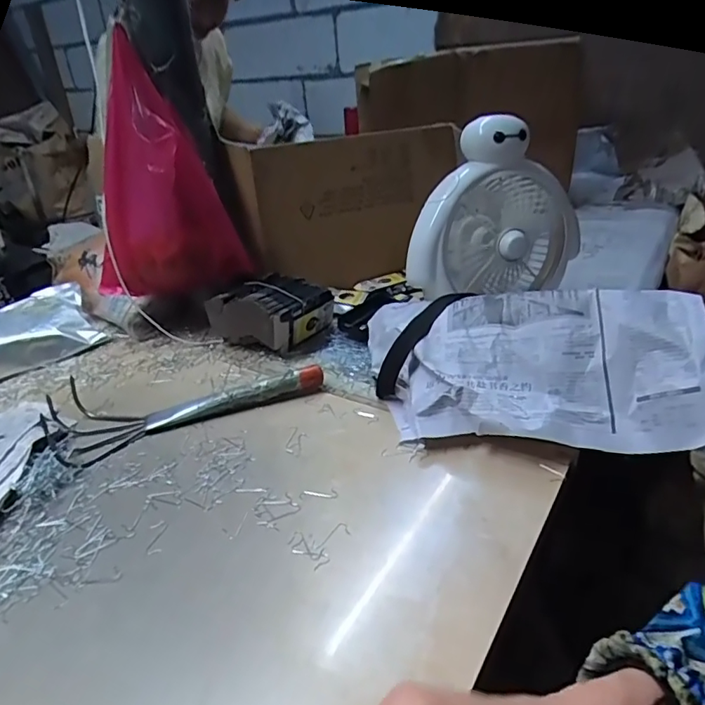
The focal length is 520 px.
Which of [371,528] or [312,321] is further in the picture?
[312,321]

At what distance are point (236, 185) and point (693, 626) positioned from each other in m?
0.76

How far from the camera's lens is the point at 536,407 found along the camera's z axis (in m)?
0.51

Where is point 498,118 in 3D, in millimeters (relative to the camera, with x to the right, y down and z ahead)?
(178, -285, 633)

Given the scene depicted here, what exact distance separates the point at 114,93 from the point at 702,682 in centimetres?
81.3

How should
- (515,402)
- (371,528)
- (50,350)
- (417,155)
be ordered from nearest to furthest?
(371,528) → (515,402) → (50,350) → (417,155)

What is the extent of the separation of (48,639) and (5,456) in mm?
221

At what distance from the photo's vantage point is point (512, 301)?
1.872 feet

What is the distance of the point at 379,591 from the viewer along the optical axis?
39.1cm

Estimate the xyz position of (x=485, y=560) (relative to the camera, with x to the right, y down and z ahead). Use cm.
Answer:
(10.3, 16.1, 40.2)

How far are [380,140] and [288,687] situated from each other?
0.71 m

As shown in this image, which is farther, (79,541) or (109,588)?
(79,541)

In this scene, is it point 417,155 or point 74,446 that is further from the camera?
point 417,155

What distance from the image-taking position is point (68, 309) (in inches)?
32.36

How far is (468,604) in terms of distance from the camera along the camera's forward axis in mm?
374

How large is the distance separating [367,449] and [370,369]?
0.14 meters

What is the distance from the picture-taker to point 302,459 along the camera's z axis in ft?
1.72

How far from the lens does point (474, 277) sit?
0.74m

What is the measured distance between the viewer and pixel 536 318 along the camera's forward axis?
0.55 metres

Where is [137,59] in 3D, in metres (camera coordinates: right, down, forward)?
(-0.277, -0.377, 0.669)

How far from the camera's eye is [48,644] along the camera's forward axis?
375 millimetres

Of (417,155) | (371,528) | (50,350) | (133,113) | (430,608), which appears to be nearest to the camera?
(430,608)

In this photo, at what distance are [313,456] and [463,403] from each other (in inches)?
6.31
